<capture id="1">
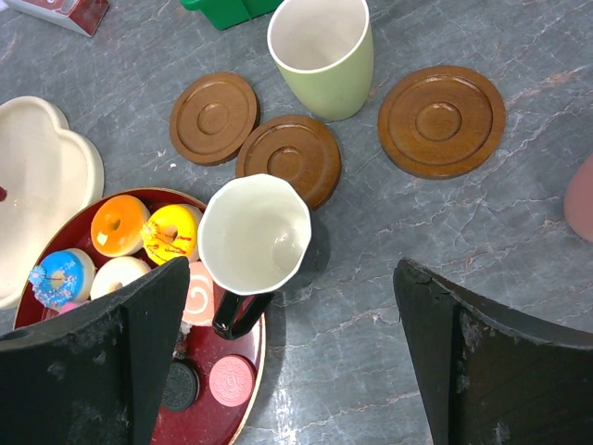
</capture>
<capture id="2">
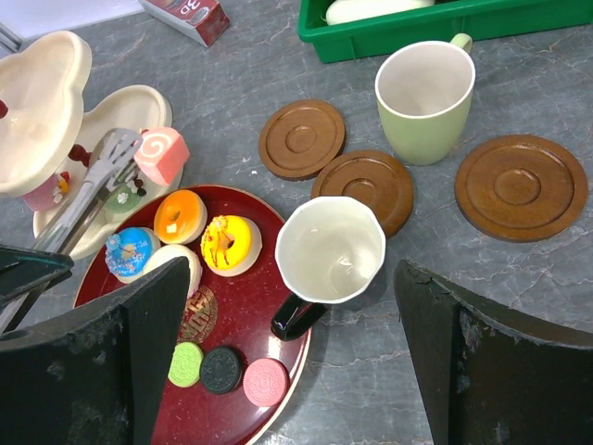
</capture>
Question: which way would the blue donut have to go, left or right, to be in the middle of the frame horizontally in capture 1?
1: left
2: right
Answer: 2

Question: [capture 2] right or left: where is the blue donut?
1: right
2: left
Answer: 2

